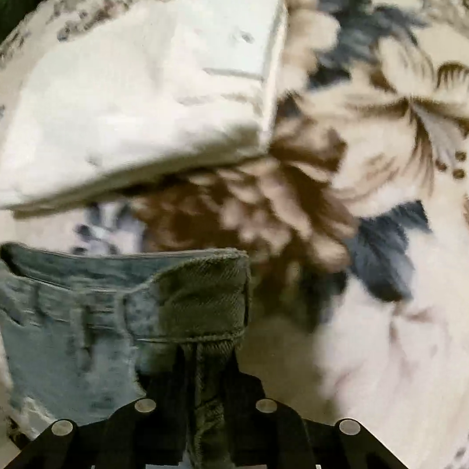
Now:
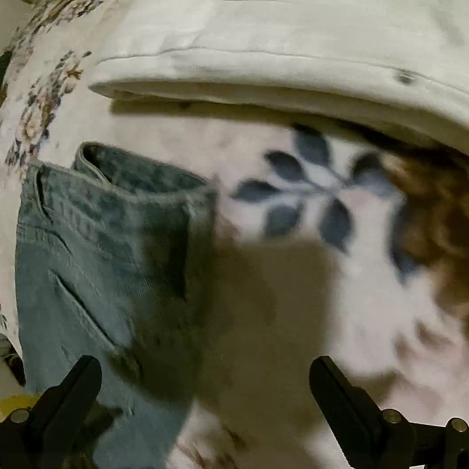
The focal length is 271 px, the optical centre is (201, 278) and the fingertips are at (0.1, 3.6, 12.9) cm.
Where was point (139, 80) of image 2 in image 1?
[8, 204]
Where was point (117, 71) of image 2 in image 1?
[0, 200]
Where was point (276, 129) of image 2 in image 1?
[78, 211]
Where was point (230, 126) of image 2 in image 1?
[61, 216]
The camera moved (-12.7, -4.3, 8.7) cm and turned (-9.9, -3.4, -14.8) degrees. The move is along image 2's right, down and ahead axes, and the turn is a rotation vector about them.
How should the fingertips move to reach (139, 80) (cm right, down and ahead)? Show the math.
Same point in image 1: (8, 204)
Lens distortion: too large to triangulate
Depth ≈ 13.6 cm
Right of the camera ≈ -4.0 cm
Down from the camera ≈ -12.7 cm
From the fingertips = (right, down, depth) − fingertips = (-4.0, -12.7, 13.6) − (0.1, 3.6, 12.9) = (-4.1, -16.3, 0.7) cm
Between the fingers? no
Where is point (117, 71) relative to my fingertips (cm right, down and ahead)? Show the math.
Same point in image 1: (0, 200)
Lens distortion: too large to triangulate
Depth ≈ 14.0 cm
Right of the camera ≈ -5.8 cm
Down from the camera ≈ -14.3 cm
From the fingertips = (right, down, depth) − fingertips = (-5.8, -14.3, 14.0) − (0.1, 3.6, 12.9) = (-5.9, -17.9, 1.1) cm
Between the fingers? no
